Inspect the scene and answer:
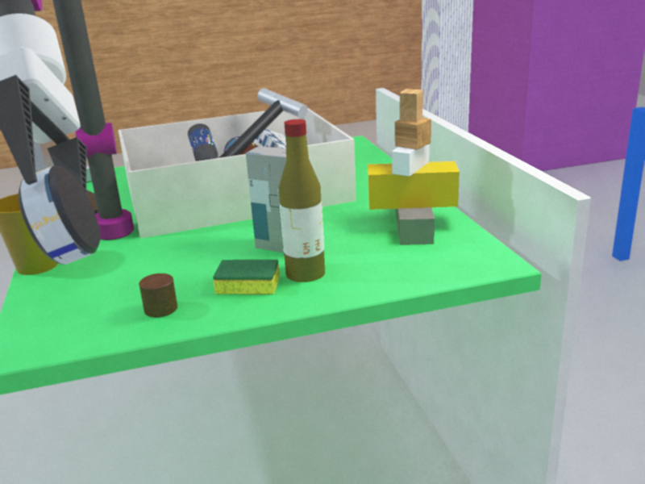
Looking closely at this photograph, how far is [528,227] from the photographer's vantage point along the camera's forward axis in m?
1.059

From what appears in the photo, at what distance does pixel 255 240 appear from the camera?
3.567ft

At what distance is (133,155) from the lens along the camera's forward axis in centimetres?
139.1

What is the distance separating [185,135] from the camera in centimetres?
141.1

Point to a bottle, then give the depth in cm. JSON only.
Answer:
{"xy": [301, 209], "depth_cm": 92.9}

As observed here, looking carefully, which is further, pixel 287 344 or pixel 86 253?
pixel 287 344

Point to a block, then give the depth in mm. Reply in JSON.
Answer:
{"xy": [414, 187], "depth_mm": 1083}

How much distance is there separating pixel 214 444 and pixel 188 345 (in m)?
0.834

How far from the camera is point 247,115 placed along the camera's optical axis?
4.716ft

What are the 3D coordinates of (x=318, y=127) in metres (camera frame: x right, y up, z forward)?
(-0.008, 0.239, 1.389)

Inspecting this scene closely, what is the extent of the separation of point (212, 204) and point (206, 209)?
0.013m

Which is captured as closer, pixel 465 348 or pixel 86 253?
pixel 86 253

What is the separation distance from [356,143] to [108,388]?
95.3 centimetres

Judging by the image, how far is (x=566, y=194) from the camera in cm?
94.6

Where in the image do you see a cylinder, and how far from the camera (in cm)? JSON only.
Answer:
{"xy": [158, 294], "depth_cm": 89.1}

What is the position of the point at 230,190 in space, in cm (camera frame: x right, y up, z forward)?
(-16.1, 9.0, 117.6)

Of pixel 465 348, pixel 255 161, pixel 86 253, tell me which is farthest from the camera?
pixel 465 348

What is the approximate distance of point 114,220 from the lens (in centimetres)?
114.3

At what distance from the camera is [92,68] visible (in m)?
1.042

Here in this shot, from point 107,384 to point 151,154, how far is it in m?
0.769
